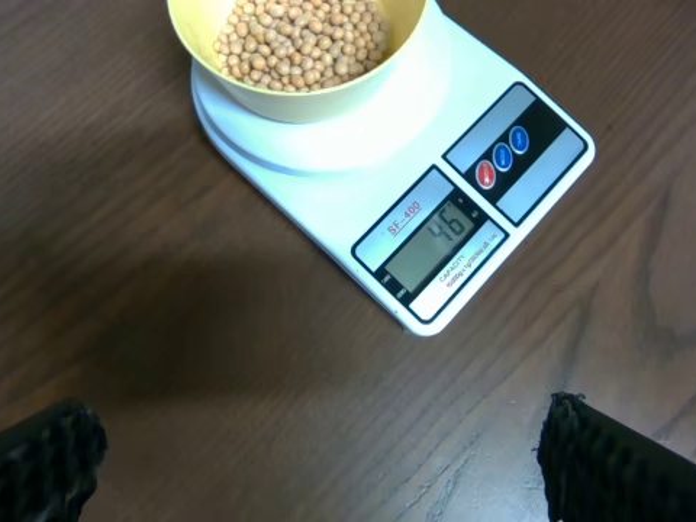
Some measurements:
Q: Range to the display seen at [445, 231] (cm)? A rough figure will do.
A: Approximately 25cm.
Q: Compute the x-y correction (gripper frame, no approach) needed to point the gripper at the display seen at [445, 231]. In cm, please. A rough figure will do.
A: You'd move 6cm right and 2cm down.
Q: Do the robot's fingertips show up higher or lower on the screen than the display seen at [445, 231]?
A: The robot's fingertips are lower in the photo.
